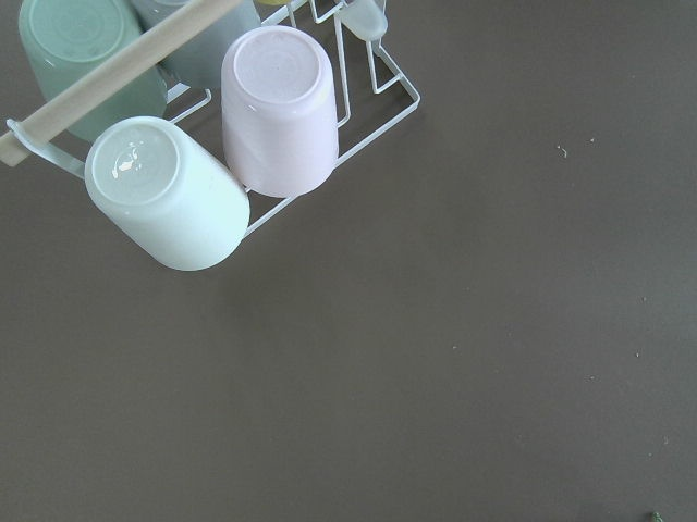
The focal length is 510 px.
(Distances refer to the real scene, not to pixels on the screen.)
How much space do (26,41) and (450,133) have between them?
0.300 metres

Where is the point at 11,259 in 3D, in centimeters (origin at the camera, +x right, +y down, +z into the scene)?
(-27.5, -0.4, 41.1)

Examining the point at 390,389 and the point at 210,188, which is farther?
the point at 390,389

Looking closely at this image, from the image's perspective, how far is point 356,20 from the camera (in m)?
0.265

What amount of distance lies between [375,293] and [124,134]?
225 mm

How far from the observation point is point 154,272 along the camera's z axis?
0.412 m

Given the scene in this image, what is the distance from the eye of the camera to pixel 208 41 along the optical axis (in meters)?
0.296

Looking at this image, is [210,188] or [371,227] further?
[371,227]

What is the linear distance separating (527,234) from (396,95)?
0.522 feet

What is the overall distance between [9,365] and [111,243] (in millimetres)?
127

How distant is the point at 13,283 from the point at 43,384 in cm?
8.6

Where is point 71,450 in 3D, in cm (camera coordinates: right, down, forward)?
(-22.0, 14.8, 40.0)

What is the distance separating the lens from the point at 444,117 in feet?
1.394

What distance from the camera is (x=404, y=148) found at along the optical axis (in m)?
0.423

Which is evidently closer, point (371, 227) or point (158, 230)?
point (158, 230)

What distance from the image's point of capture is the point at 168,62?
319mm

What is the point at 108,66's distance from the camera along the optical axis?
9.68 inches

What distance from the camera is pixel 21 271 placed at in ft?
1.346

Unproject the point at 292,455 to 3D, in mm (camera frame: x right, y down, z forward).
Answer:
(-45, 152, 402)

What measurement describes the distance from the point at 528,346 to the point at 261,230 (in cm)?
23.7

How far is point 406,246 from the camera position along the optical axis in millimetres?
417
